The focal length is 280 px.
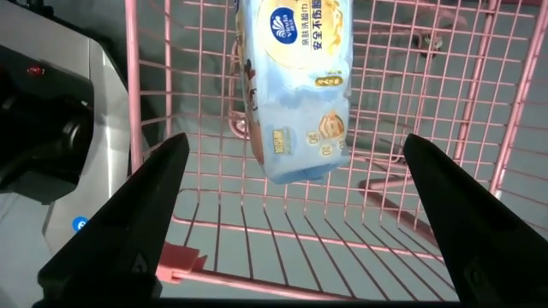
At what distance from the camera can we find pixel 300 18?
19.5cm

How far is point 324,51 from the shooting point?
0.201 metres

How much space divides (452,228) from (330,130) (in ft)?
0.418

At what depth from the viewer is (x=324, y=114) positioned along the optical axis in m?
0.206

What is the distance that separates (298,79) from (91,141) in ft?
2.216

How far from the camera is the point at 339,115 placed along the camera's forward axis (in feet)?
0.687

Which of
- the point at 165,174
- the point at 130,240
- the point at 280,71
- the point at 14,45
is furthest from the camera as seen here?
the point at 14,45

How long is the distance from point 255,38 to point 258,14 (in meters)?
0.016

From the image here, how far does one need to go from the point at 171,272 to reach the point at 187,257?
0.057 feet

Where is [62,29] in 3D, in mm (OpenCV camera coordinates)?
(-469, -280, 626)

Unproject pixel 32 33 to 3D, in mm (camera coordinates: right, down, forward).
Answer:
(-533, -269, 625)

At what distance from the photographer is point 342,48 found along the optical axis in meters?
0.203

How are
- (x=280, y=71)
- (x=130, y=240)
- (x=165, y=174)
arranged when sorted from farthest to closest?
(x=280, y=71) → (x=165, y=174) → (x=130, y=240)

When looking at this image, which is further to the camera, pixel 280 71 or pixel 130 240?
pixel 280 71

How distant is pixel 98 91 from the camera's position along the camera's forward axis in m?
0.656

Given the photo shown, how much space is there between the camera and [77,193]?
28.90 inches

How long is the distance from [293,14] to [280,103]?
0.062 meters

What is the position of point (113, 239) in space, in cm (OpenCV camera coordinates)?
(-4.0, 2.2, 7.2)

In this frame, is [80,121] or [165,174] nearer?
[165,174]

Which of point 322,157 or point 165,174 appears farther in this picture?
point 322,157

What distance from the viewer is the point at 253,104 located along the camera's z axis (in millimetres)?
206

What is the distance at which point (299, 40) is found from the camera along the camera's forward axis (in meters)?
0.197
